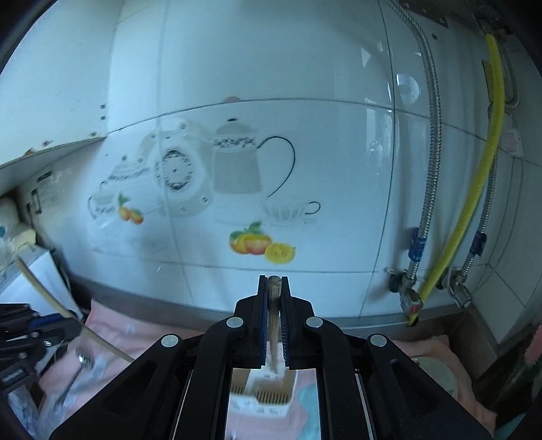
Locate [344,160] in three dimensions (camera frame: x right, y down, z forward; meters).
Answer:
(0.095, -0.090, 0.244)

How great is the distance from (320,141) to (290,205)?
0.309 ft

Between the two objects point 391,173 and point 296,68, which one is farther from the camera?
point 391,173

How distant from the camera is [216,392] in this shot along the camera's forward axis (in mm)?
42

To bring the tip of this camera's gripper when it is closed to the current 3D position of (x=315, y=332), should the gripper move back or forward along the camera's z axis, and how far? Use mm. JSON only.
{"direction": "back", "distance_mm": 55}

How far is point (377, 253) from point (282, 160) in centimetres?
20.0

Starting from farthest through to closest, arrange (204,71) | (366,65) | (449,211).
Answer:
(449,211), (204,71), (366,65)

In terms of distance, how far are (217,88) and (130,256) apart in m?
0.355

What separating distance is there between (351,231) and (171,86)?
336 mm

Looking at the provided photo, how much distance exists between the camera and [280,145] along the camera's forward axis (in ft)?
0.809

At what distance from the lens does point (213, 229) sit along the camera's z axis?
30.8cm

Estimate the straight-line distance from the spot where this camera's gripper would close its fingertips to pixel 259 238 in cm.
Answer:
17.9

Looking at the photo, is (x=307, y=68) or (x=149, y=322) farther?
(x=149, y=322)

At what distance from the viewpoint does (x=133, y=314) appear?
1.346 ft

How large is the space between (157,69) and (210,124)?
0.461 ft

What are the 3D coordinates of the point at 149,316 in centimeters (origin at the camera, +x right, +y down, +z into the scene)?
(-28.2, 20.3, 39.8)

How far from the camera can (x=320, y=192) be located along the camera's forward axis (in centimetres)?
26.7

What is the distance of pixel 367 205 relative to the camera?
265 millimetres

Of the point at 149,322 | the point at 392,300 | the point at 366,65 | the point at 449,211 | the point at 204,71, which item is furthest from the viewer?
the point at 149,322

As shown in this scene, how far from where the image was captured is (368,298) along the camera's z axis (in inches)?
13.13

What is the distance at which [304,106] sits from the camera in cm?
22.2

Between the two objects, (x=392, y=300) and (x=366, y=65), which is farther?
(x=392, y=300)

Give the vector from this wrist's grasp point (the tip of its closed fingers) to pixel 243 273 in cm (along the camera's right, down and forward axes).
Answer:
(-4.6, 3.6, 20.9)

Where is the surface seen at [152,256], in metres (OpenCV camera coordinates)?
(-0.223, 0.049, 0.349)

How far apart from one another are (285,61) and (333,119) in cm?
9.9

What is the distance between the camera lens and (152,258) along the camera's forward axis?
0.351 meters

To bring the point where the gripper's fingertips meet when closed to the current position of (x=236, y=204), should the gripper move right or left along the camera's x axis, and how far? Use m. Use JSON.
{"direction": "left", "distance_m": 0.048}
